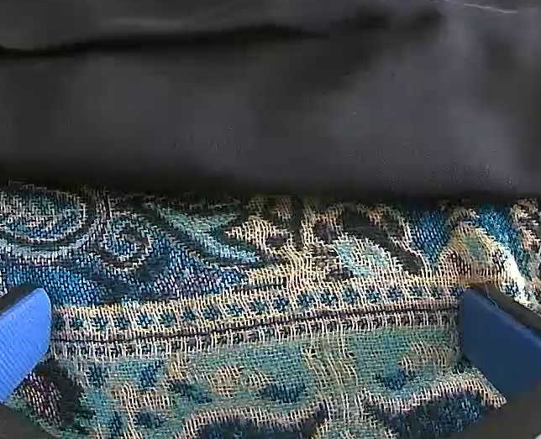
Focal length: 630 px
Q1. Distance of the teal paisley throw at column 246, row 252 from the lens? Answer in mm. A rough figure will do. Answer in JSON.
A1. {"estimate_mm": 161}

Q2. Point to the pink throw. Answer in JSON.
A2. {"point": null}

